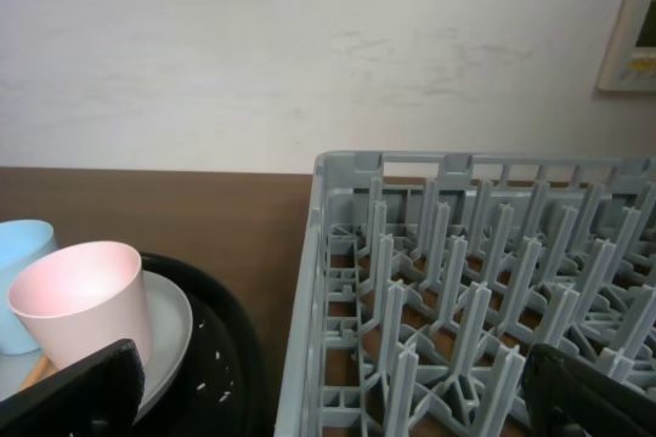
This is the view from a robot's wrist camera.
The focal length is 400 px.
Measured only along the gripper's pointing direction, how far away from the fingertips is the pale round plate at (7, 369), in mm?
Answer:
140
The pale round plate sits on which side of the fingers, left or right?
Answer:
left
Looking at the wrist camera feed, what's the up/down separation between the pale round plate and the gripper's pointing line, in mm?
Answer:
149 down
